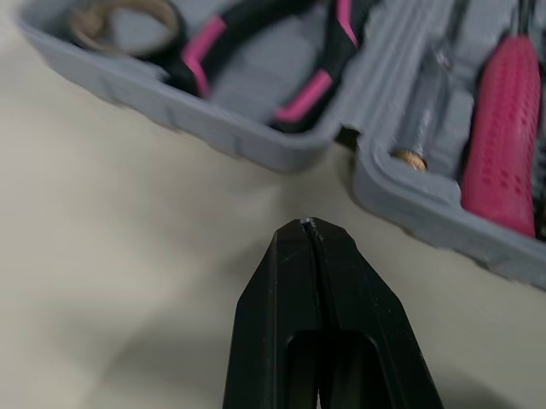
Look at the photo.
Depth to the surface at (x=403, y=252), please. Approximately 11.0 cm.
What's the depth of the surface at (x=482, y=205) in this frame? Approximately 10.2 cm.
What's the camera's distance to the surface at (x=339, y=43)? Approximately 13.2 cm.
